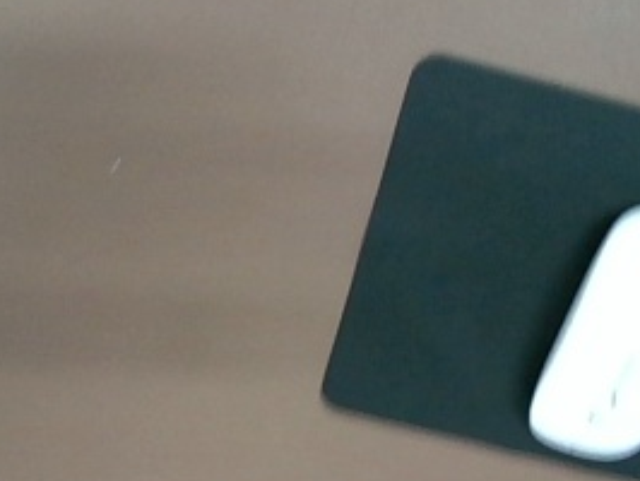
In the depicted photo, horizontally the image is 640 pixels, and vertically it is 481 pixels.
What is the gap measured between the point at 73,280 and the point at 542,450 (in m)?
0.23

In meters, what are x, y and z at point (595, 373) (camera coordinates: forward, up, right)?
(0.401, -0.058, 0.117)

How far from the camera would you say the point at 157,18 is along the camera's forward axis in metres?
0.38

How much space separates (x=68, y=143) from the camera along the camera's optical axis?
1.287 ft

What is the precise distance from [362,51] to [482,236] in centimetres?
9.2

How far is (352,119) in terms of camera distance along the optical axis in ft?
1.28

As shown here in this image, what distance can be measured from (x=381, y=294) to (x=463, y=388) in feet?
0.20

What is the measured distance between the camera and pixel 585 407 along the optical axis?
1.338 feet

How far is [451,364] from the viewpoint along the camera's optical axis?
422 mm

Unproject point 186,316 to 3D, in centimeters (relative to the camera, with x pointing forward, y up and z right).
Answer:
(41.4, -3.4, -6.0)

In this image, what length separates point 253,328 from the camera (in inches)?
16.39

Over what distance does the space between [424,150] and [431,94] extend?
0.02 meters

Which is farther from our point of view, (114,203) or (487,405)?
(487,405)

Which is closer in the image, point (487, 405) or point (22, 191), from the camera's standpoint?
point (22, 191)

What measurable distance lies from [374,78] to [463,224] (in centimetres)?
7.2

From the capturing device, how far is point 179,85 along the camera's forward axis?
387mm

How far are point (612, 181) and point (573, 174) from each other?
1.6cm

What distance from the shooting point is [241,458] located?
1.426 ft

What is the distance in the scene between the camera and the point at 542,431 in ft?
1.36

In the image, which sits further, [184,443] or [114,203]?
[184,443]

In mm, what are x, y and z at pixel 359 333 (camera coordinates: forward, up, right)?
(417, -42, 17)
